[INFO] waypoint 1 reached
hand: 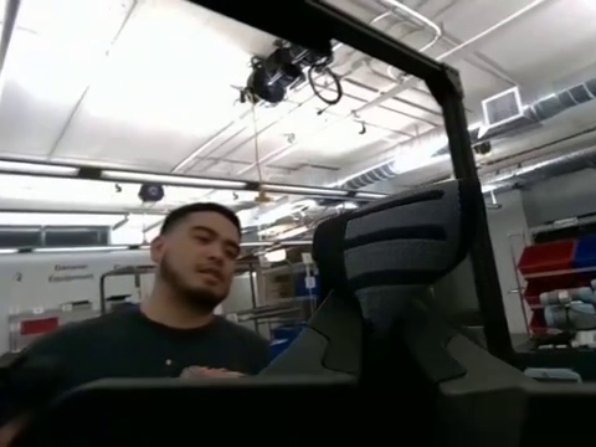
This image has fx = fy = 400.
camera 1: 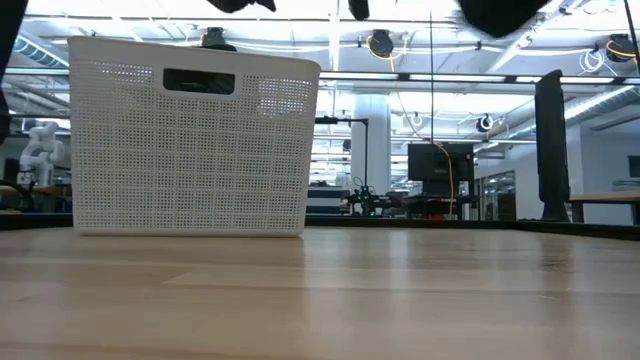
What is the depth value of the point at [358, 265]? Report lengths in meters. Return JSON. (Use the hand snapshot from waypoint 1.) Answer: {"value_m": 0.09}
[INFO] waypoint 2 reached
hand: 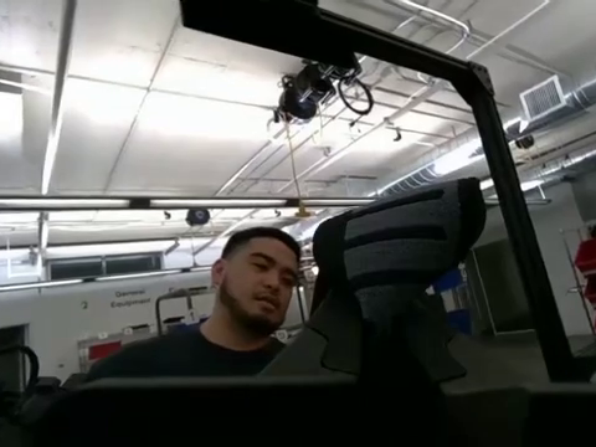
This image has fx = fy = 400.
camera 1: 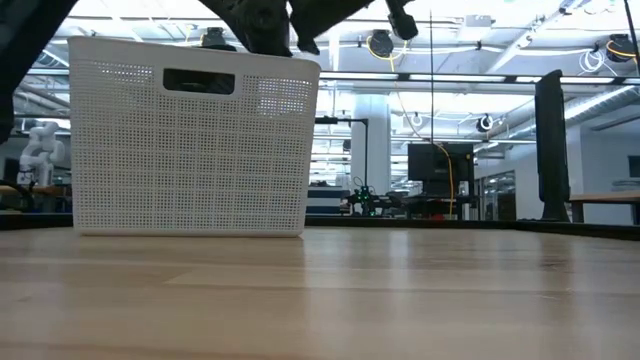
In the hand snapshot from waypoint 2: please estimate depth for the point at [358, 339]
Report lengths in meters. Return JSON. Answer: {"value_m": 0.07}
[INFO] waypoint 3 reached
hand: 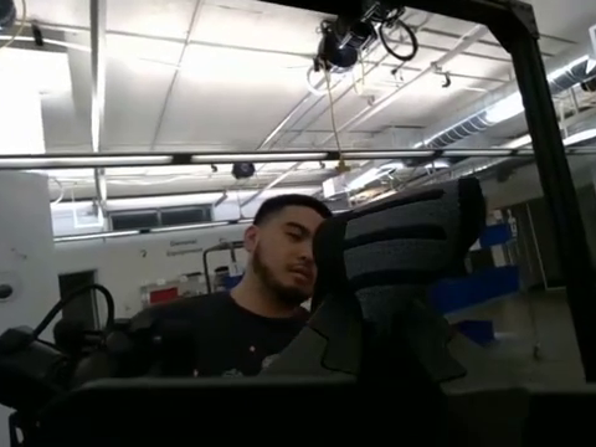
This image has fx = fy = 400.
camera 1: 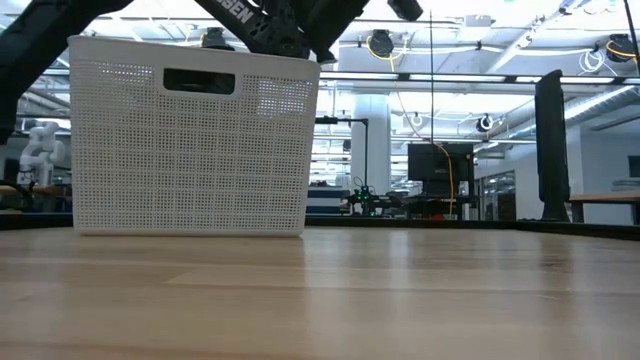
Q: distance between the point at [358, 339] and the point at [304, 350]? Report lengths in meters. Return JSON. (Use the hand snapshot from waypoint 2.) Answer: {"value_m": 0.01}
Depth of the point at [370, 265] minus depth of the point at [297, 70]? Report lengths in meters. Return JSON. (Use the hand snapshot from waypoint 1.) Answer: {"value_m": -2.98}
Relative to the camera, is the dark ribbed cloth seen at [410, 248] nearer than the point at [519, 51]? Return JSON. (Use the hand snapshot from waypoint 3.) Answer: {"value": true}
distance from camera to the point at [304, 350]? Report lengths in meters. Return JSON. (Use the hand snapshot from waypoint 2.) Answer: {"value_m": 0.07}
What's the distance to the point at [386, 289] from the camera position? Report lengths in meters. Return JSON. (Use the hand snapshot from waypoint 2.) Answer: {"value_m": 0.09}
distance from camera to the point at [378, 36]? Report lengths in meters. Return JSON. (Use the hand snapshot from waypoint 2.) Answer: {"value_m": 0.59}
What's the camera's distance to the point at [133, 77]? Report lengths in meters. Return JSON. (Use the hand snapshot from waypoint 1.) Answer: {"value_m": 3.18}
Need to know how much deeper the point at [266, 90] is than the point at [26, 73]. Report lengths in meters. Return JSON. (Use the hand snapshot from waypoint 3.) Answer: {"value_m": 0.72}
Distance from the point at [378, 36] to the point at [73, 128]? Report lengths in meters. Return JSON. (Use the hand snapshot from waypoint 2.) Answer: {"value_m": 3.35}
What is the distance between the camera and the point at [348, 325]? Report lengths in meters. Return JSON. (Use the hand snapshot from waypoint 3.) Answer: {"value_m": 0.07}
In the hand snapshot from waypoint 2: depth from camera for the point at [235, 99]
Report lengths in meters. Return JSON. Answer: {"value_m": 3.37}
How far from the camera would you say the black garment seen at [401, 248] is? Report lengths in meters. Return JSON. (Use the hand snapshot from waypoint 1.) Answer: {"value_m": 0.09}
